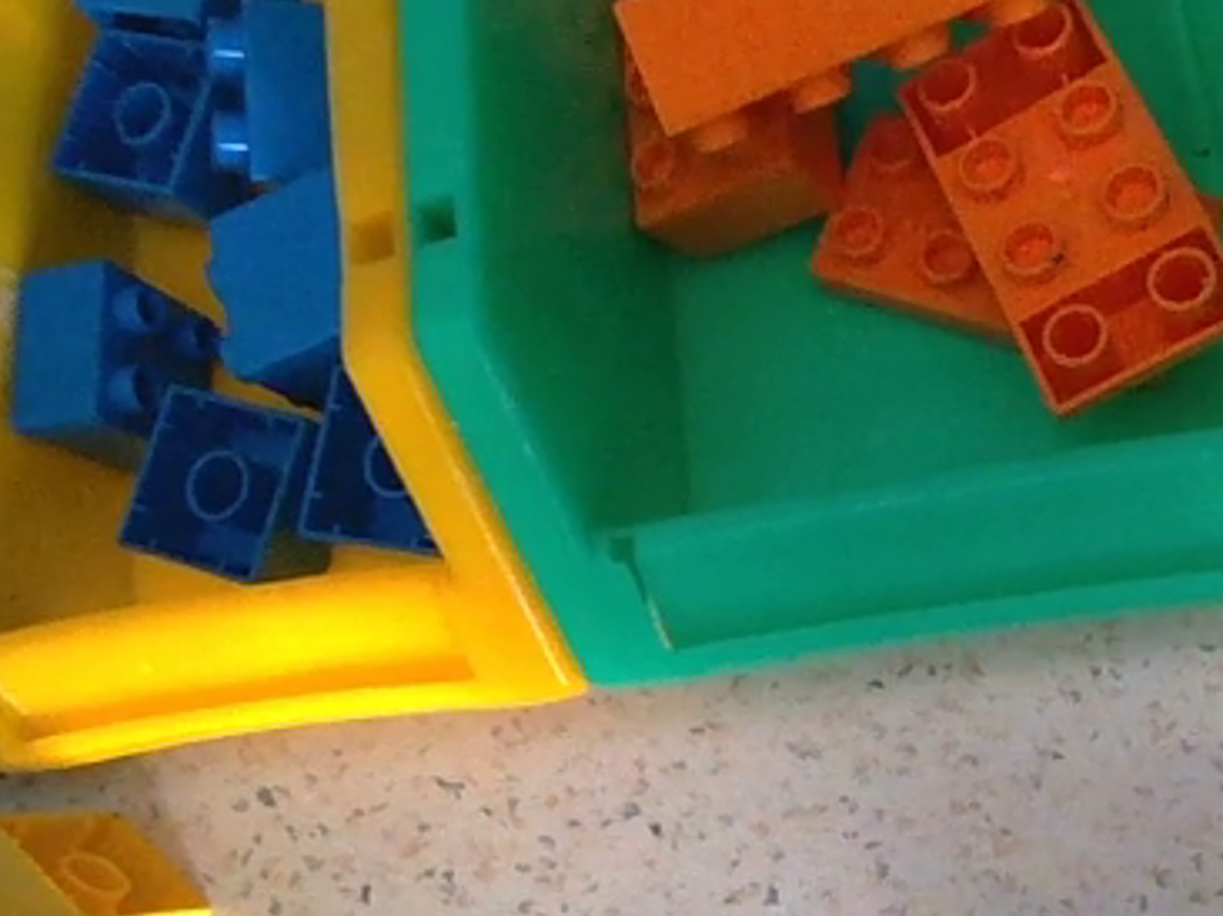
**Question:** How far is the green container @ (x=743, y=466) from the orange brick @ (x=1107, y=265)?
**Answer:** The distance is about 7.5 cm.

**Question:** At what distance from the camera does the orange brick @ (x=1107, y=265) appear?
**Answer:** 18.7 cm, roughly.

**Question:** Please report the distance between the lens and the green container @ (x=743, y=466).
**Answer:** That's 23.2 cm.

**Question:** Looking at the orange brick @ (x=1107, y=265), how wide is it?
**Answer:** 3.1 cm or so.

